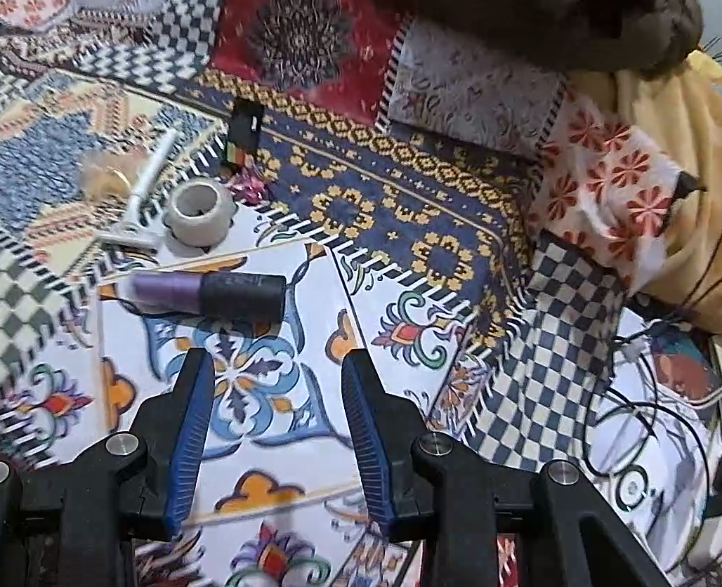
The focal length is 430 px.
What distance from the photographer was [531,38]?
0.296 meters

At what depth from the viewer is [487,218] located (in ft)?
0.971

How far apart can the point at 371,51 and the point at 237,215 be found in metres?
0.220

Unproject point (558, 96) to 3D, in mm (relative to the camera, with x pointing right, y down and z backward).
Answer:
(185, -167, -331)

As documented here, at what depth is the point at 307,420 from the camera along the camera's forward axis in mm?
212

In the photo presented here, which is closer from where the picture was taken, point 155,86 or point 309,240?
point 309,240

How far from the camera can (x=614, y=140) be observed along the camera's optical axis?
1.054 feet

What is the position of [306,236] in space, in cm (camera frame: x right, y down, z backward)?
(-3.3, -3.5, -26.2)

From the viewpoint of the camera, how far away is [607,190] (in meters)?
0.300

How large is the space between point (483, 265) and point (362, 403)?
0.198m

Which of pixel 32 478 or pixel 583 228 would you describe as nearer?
pixel 32 478

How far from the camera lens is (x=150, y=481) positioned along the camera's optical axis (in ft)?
0.226

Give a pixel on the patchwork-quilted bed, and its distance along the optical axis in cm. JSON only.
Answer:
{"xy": [425, 241], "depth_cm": 27.7}

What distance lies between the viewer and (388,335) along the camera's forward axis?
0.793 feet

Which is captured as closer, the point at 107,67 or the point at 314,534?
the point at 314,534

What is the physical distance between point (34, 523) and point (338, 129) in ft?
1.029

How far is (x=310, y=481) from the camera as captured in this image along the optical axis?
0.197 m

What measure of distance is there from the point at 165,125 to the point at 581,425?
41.5 cm
